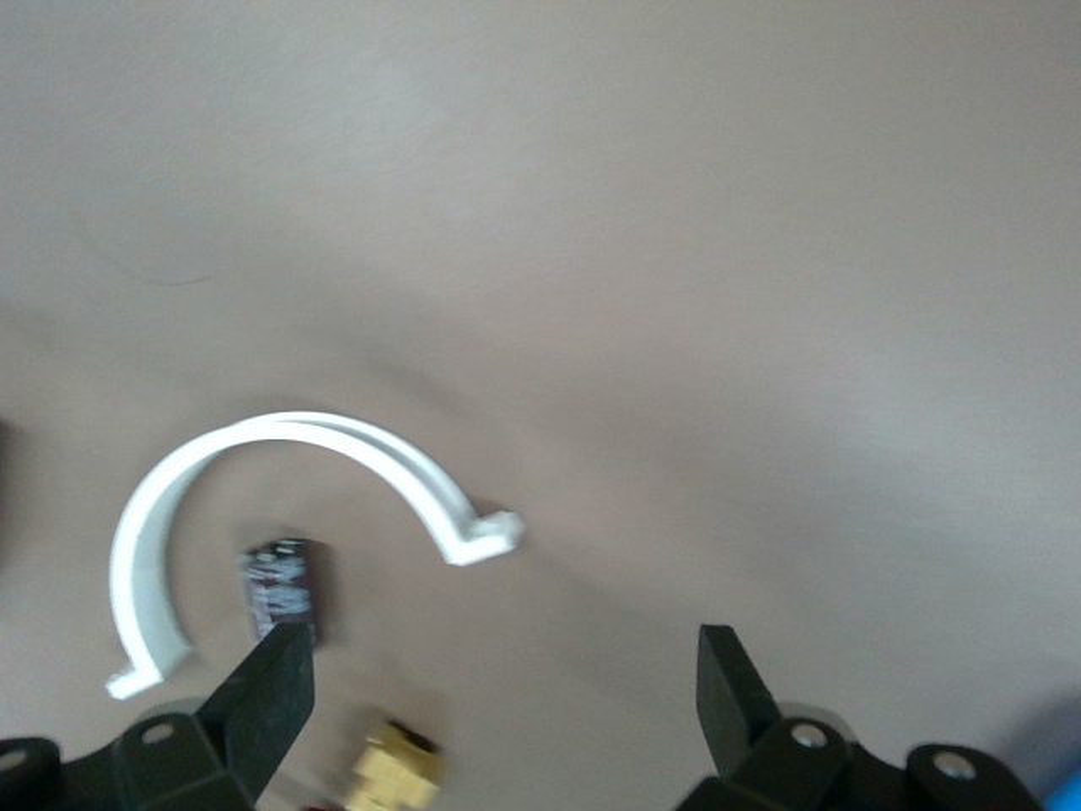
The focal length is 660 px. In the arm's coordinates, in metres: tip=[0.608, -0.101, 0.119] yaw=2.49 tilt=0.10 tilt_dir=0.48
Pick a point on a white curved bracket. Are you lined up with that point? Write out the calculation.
White curved bracket: at (467, 539)
Where the gripper would land: (534, 503)
Gap right in the picture ~ -0.027 m
Gap up in the picture ~ -0.009 m
Picture right, in the arm's axes = (cos(yaw), sin(yaw)) = (cos(2.49), sin(2.49)) = (-0.795, 0.606)
Picture up, in the arm's axes = (-sin(yaw), cos(yaw)) = (-0.606, -0.795)
Move = gap right * picture right + gap up * picture up = -0.027 * (-0.795, 0.606) + (-0.009) * (-0.606, -0.795) = (0.027, -0.009) m
Target = tip + move = (0.608, -0.101) + (0.027, -0.009) = (0.635, -0.110) m
Length of the move = sqrt(0.027**2 + (-0.009)**2) = 0.028 m
Lined up (within 0.02 m)? 0.028 >= 0.02, so no
